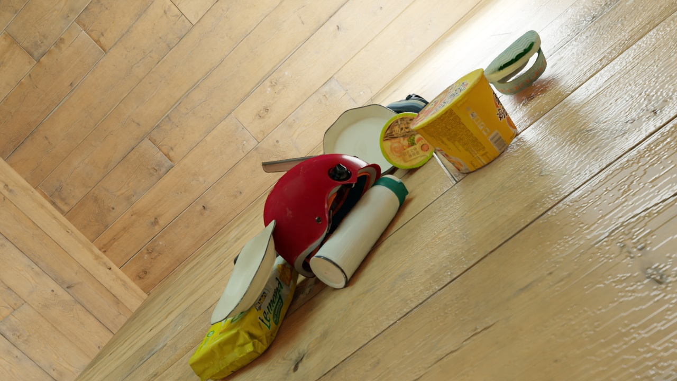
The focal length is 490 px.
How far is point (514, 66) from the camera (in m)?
0.846
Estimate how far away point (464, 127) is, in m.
0.694
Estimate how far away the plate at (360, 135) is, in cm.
114.7
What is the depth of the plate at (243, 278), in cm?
78.5
